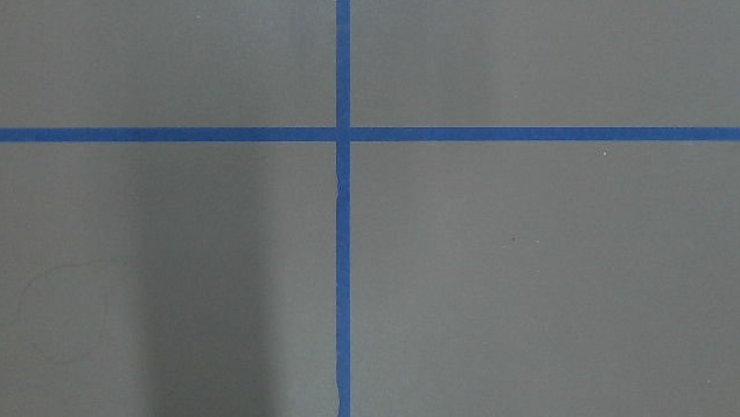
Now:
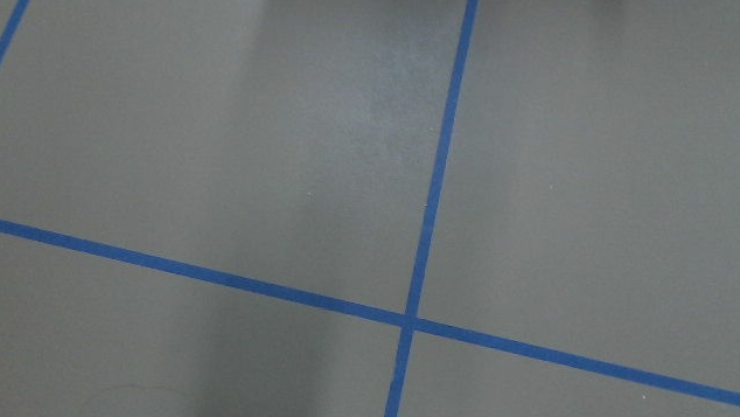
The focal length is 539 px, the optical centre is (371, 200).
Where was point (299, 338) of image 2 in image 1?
[229, 177]
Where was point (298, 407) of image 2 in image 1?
[246, 245]
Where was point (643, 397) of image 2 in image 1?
[604, 155]
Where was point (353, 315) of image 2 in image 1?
[281, 141]
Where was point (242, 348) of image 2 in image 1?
[172, 201]
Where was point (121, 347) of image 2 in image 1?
[44, 229]
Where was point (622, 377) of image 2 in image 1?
[580, 140]
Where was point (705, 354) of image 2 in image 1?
[666, 96]
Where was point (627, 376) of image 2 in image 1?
[585, 138]
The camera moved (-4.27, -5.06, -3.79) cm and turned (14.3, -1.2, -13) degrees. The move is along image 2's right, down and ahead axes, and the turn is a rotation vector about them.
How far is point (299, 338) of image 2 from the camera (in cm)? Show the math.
In image 1: (229, 177)
Lens distortion: small
With the camera's turn undone = (229, 177) rotated by (-14.3, 1.2, 13) degrees = (233, 281)
Shift in x = 233 − 299 = -66 px
Pixels from centre = 233 − 371 = -138 px
Depth = (focal length × move right − pixels from centre × move ahead) ÷ shift = (539 × (-4.27) − (-138) × (-3.79)) ÷ (-66) = (-2301.53 − 523.02) ÷ (-66) = -2824.55 ÷ (-66) = 42.8 cm
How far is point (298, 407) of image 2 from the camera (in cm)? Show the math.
In image 1: (246, 245)
Lens distortion: small
With the camera's turn undone = (246, 245) rotated by (-14.3, 1.2, 13) degrees = (229, 354)
Shift in x = 229 − 298 = -69 px
Pixels from centre = 229 − 371 = -142 px
Depth = (focal length × move right − pixels from centre × move ahead) ÷ shift = (539 × (-4.27) − (-142) × (-3.79)) ÷ (-69) = (-2301.53 − 538.18) ÷ (-69) = -2839.71 ÷ (-69) = 41.2 cm
